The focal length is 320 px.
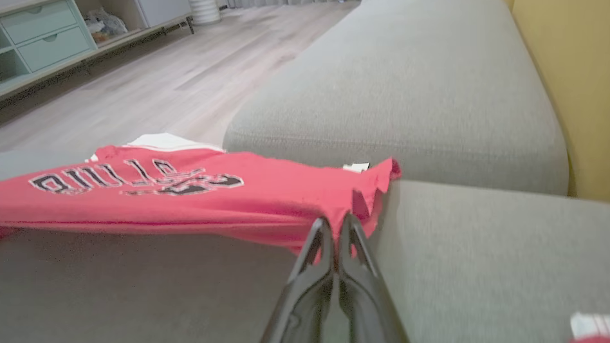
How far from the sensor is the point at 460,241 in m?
0.243

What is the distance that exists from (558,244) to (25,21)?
241.8 centimetres

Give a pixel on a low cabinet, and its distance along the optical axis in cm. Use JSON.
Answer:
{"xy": [18, 40], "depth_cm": 175.9}

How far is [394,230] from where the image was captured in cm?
26.3

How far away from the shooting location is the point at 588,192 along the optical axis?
0.381 meters

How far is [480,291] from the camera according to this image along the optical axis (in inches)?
7.86

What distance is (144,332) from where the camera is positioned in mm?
213

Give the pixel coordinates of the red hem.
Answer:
(146,223)

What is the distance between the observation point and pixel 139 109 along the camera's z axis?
64.43 inches

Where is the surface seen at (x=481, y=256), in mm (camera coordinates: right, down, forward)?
(135, 64, 226)

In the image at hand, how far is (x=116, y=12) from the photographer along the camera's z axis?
8.173 ft

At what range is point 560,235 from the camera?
0.236m

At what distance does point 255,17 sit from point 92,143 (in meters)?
2.212

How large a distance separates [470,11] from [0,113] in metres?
2.479

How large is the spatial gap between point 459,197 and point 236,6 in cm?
394.4

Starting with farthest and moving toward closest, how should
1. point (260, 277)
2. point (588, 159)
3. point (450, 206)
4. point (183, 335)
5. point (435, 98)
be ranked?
1. point (435, 98)
2. point (588, 159)
3. point (450, 206)
4. point (260, 277)
5. point (183, 335)

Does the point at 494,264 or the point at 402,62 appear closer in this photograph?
the point at 494,264

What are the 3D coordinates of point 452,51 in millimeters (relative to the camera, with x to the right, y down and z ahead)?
(295, -240, 631)

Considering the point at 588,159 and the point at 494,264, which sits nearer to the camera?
the point at 494,264
